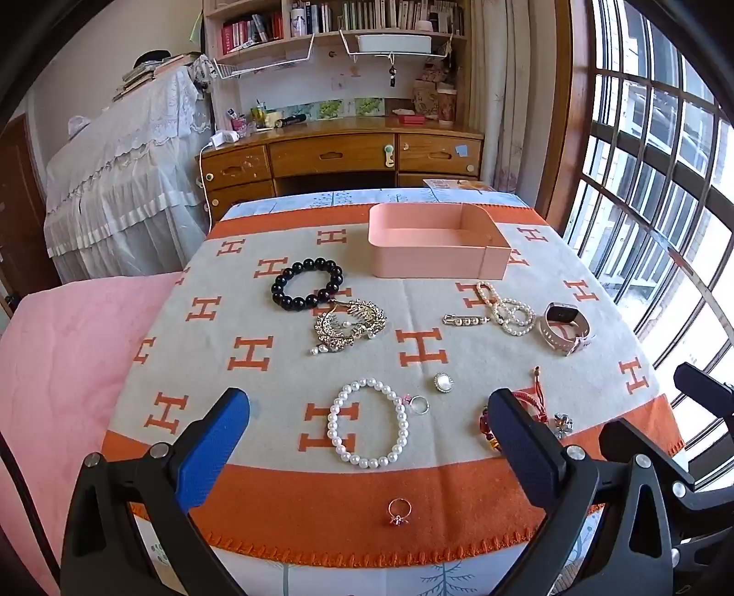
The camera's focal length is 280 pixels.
**Depth-wise, point (441,335) or point (528,96): which comes first?**
point (441,335)

**From point (527,463), how far is point (549,123), in meters?**
1.03

**Quick sanity check: point (387,343) more than 0.1 meters out from the camera?**
yes

**How distant is point (387,343) from point (441,335), in meters?**
0.06

**Relative to the camera, is point (549,123) nearer than point (527,463)?**
no

**What distance is there between point (528,96) and point (420,144), in meters?**
0.48

**If you measured from the camera, would point (387,120) or point (420,144) be closer?**
point (420,144)

